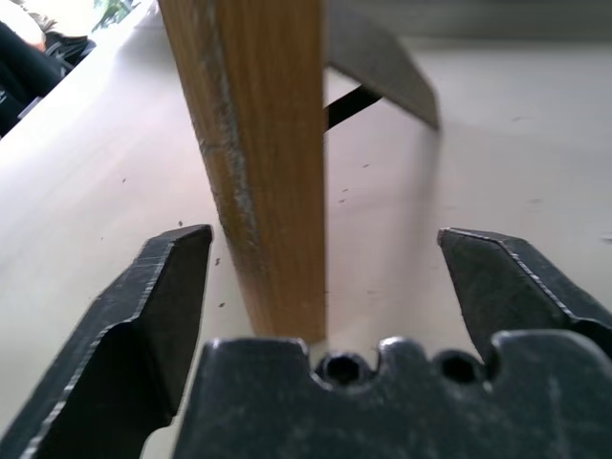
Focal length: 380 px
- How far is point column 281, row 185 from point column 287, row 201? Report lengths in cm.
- 0.5cm
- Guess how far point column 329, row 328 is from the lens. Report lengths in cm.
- 13.7cm
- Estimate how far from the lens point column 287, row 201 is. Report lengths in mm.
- 89mm
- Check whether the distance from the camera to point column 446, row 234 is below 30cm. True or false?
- true
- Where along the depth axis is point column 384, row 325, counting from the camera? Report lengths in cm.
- 13.0cm
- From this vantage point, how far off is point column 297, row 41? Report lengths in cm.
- 7.0cm
